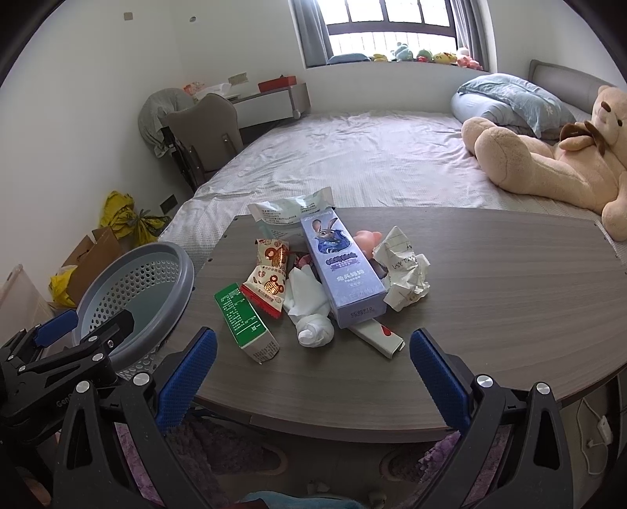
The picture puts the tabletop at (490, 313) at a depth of 7.8 inches.
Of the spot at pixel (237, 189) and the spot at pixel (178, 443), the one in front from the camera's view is the spot at pixel (178, 443).
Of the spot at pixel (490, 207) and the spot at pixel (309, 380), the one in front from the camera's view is the spot at pixel (309, 380).
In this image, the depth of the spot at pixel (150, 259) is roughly 15.6 inches.
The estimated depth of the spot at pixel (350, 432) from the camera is 6.3 inches.
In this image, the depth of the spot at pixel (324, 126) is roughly 47.5 inches.
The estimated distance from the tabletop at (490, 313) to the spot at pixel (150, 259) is 21.6 inches.
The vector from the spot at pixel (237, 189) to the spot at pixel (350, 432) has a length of 29.8 inches.
